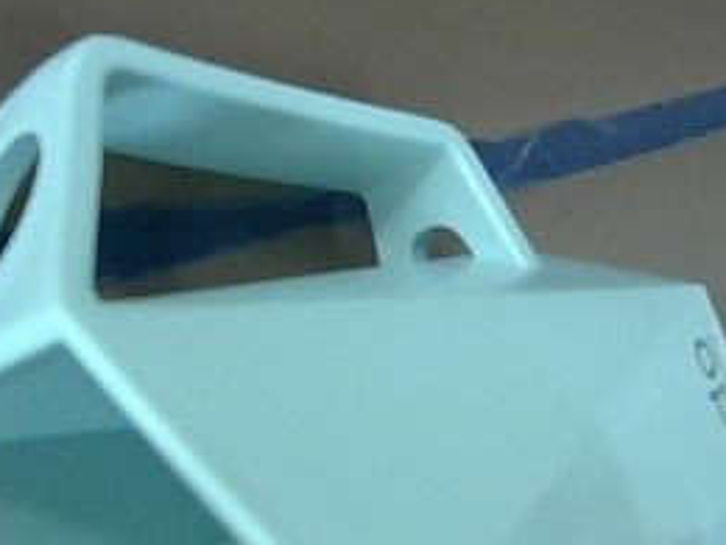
If you measured from the camera, would the spot at pixel column 601, row 230 or the spot at pixel column 275, row 482 be closer?

spot at pixel column 275, row 482

I wonder if the spot at pixel column 358, row 442 is further away from the camera than the spot at pixel column 649, row 403.

No

Distance from the spot at pixel column 275, row 482 to the spot at pixel column 6, row 490 in millimeters?

60

